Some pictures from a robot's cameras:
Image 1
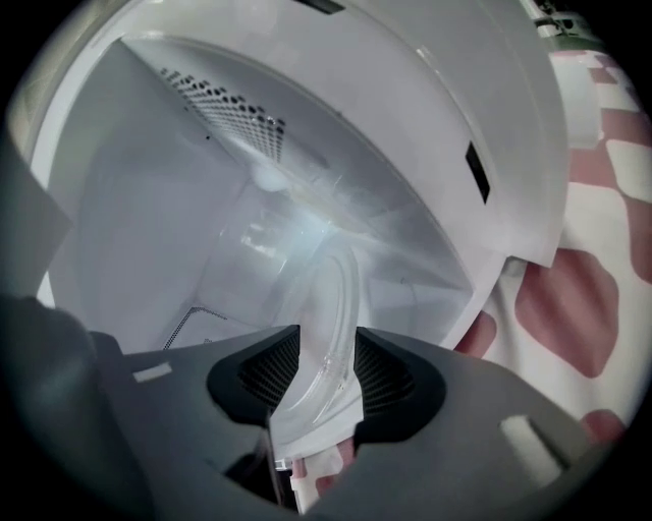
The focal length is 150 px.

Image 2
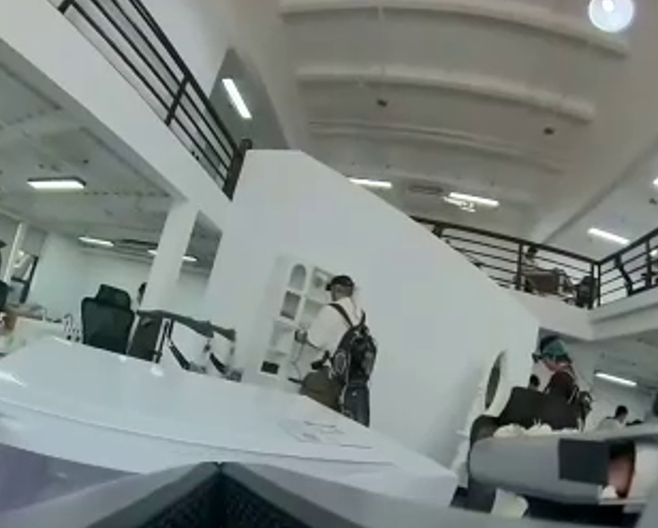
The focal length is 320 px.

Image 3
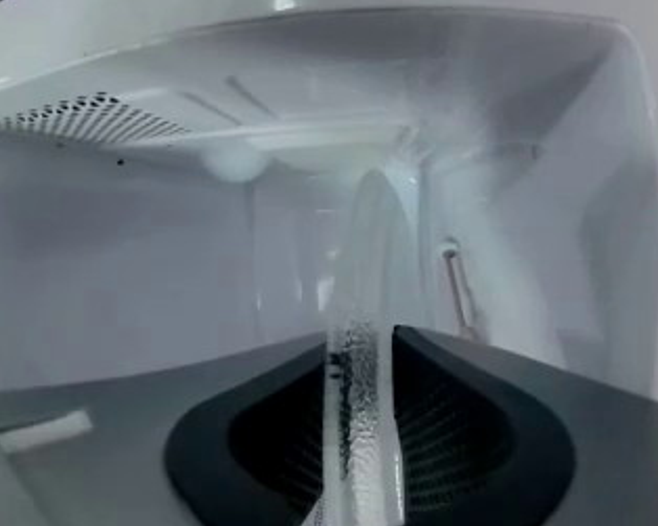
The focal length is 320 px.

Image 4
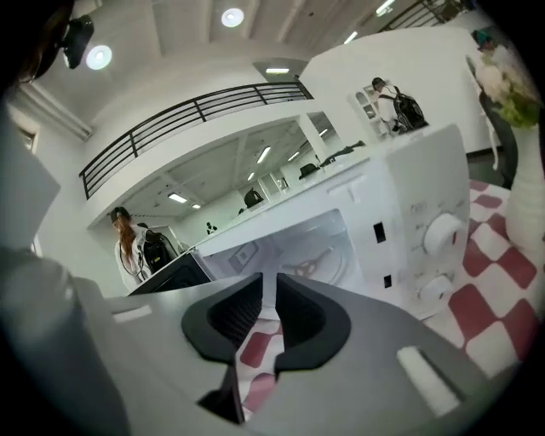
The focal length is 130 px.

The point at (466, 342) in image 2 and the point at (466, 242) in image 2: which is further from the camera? The point at (466, 242) in image 2.
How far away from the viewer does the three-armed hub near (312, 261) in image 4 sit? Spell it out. Thirty-four centimetres.
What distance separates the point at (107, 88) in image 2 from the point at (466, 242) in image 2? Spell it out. Five hundred eight centimetres.
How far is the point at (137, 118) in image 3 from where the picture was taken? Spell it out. Ten centimetres.
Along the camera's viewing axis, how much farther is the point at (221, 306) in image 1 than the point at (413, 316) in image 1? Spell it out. Nineteen centimetres.
